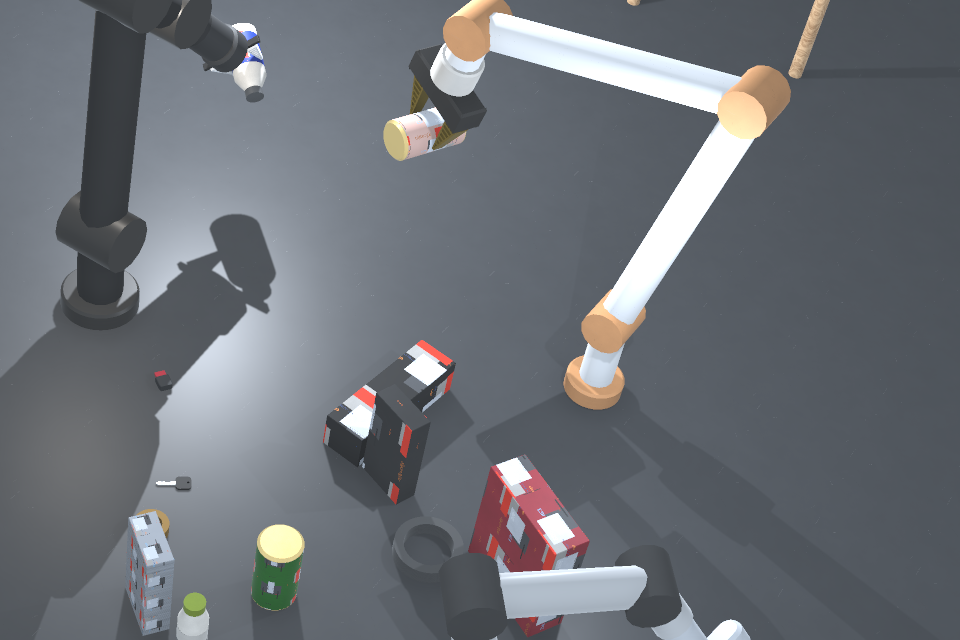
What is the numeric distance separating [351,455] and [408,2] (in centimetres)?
124.3

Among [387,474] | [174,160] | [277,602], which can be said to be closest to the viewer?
[277,602]

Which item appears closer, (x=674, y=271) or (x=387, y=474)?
(x=387, y=474)

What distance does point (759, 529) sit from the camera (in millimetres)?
2738

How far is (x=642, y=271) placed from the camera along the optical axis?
2646 mm

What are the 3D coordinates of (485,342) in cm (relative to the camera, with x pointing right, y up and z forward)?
(0.9, -3.8, 292.5)

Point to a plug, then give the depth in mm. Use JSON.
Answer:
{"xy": [163, 381], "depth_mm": 2728}

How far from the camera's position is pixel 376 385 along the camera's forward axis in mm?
2727

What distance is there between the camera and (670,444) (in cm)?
283.4

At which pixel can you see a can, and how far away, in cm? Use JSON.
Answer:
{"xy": [415, 134], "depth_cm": 272.4}

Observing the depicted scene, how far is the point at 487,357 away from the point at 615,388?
221mm

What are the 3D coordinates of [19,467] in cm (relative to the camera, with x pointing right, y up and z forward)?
(-68.3, -21.9, 257.9)

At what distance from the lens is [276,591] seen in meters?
2.441

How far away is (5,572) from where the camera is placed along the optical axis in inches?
96.34

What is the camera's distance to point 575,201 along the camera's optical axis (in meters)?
3.222

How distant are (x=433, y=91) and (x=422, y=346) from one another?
41.5 centimetres

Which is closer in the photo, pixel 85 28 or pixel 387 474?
pixel 387 474

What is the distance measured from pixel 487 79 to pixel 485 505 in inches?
46.54

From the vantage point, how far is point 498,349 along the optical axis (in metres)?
2.919
